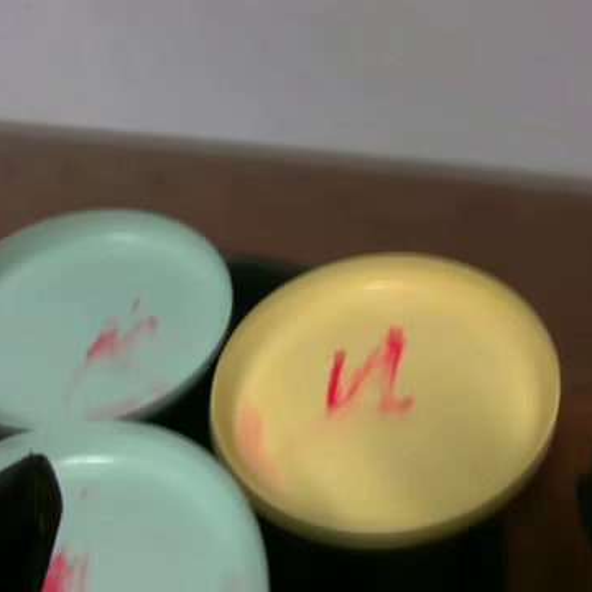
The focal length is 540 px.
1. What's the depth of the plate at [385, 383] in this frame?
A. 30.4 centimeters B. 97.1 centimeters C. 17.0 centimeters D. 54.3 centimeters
A
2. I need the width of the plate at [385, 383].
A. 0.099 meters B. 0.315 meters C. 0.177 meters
C
